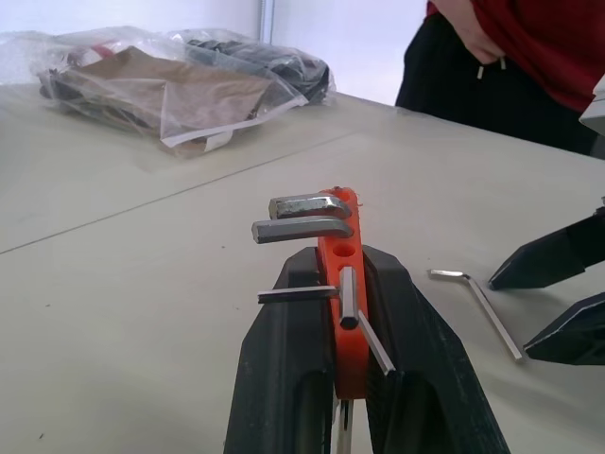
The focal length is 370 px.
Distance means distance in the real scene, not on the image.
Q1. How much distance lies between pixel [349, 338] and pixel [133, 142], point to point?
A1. About 34.9 centimetres, straight-line.

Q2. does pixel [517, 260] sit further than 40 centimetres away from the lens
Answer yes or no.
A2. no

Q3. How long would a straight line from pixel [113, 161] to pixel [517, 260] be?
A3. Roughly 30.9 centimetres in a straight line.

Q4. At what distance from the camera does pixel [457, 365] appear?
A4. The camera is 6.1 centimetres from pixel [457, 365].

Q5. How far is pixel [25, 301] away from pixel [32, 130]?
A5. Estimated: 25.6 centimetres.

